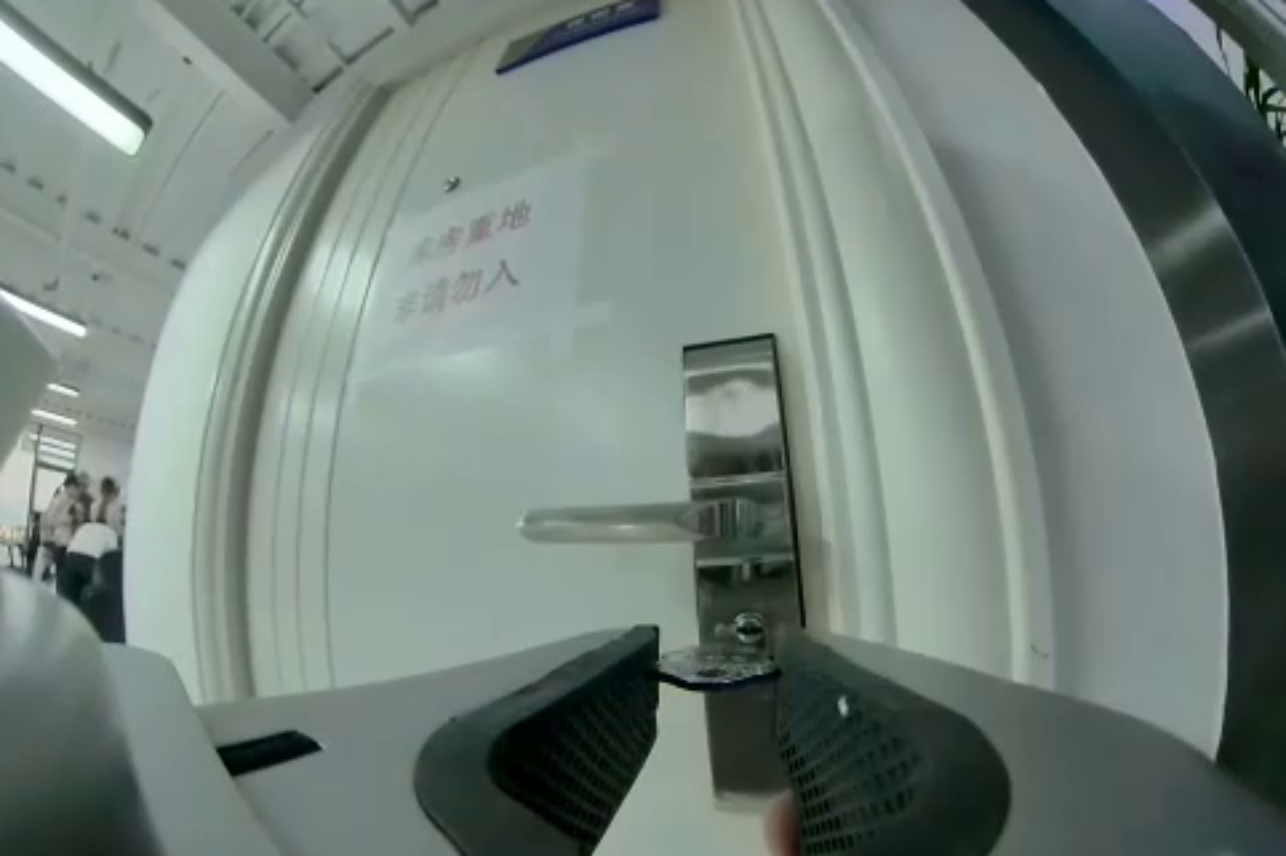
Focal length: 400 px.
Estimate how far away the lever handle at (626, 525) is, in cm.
24.0
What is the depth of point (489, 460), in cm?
31.5
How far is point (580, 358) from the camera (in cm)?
31.7
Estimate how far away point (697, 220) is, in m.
0.325
